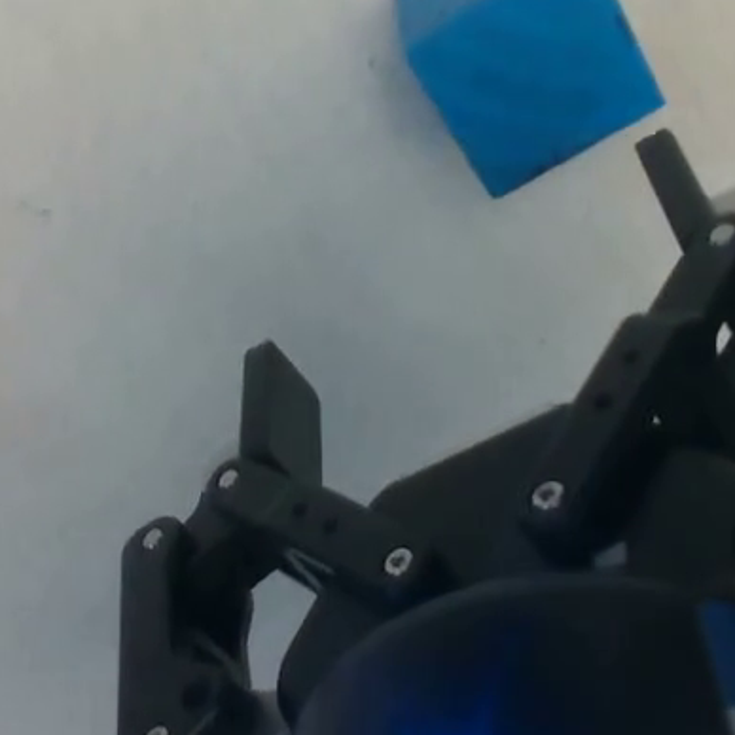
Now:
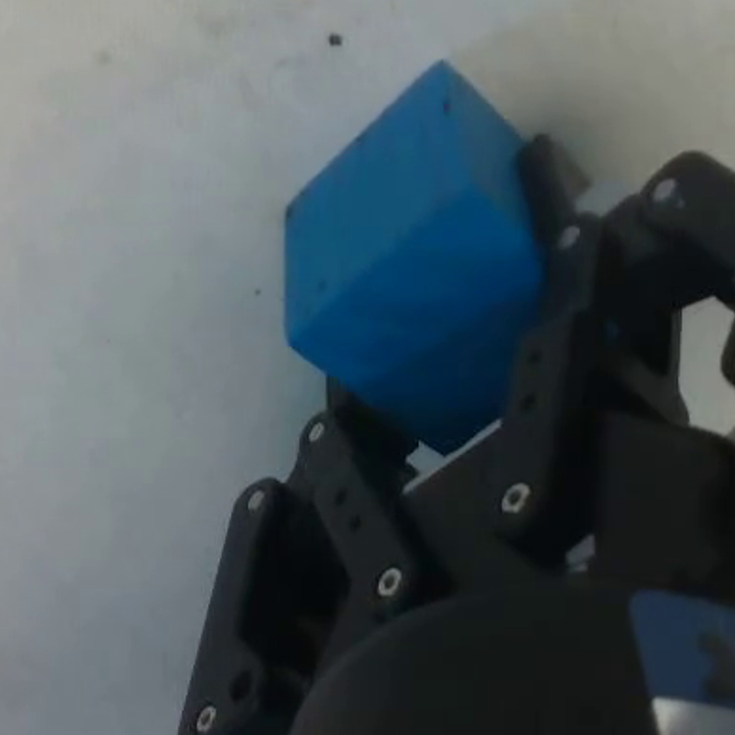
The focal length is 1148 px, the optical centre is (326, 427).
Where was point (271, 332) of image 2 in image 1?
[372, 104]
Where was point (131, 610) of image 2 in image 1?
[179, 385]
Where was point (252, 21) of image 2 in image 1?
out of view
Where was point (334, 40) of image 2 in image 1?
out of view
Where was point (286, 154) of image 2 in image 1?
out of view
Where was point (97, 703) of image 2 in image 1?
[122, 486]
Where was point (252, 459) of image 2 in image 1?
[325, 235]
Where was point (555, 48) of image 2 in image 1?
out of view
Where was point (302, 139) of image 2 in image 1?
out of view
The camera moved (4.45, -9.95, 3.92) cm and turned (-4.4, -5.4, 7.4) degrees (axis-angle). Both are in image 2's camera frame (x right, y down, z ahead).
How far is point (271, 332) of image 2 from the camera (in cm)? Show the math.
Match in image 1: (372, 104)
Lens distortion: small
Corrected for the turn = (372, 104) rotated by (4.4, 5.4, -7.4) degrees = (434, -6)
Parallax in y = -6 − 332 = -338 px
Pixels from centre = -6 − 427 = -433 px
Depth = (focal length × move down − pixels from centre × move ahead) ÷ parallax = (1148 × (-9.95) − (-433) × 3.92) ÷ (-338) = (-11422.6 − (-1697.36)) ÷ (-338) = -9725.24 ÷ (-338) = 28.8 cm
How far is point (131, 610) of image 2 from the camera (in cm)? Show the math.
Match in image 1: (179, 385)
Lens distortion: small
Corrected for the turn = (179, 385) rotated by (4.4, 5.4, -7.4) degrees = (277, 309)
Parallax in y = 309 − 610 = -301 px
Pixels from centre = 309 − 427 = -118 px
Depth = (focal length × move down − pixels from centre × move ahead) ÷ parallax = (1148 × (-9.95) − (-118) × 3.92) ÷ (-301) = (-11422.6 − (-462.56)) ÷ (-301) = -10960.04 ÷ (-301) = 36.4 cm
